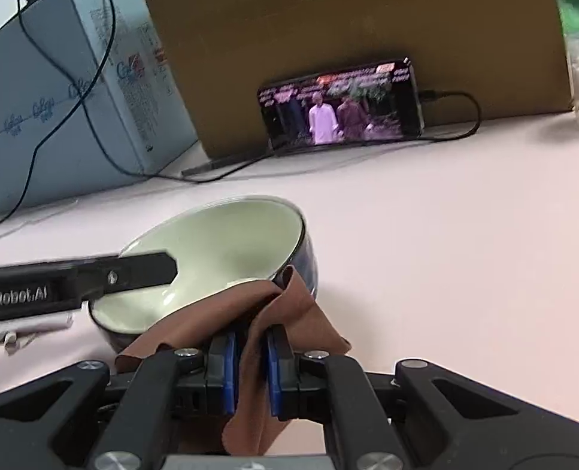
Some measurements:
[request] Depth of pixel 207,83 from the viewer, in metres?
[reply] 0.477 m.
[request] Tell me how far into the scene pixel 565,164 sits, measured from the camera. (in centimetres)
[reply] 28.3 cm.
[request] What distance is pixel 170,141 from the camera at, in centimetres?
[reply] 59.8 cm.
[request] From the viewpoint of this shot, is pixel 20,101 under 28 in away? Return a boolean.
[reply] True
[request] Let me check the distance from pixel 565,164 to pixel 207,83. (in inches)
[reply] 14.7 in.
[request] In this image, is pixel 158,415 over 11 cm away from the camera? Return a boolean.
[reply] False
